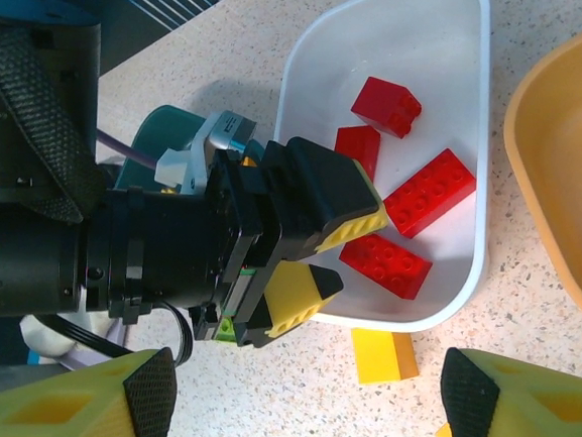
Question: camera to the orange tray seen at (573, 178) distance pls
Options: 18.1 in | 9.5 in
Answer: 9.5 in

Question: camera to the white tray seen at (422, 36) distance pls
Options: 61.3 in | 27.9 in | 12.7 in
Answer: 12.7 in

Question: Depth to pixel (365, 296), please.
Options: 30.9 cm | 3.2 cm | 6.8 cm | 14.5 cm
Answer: 30.9 cm

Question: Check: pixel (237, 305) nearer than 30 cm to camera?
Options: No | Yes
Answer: Yes

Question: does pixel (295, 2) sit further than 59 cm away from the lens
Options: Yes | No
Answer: No

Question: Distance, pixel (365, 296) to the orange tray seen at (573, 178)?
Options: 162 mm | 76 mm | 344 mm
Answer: 162 mm

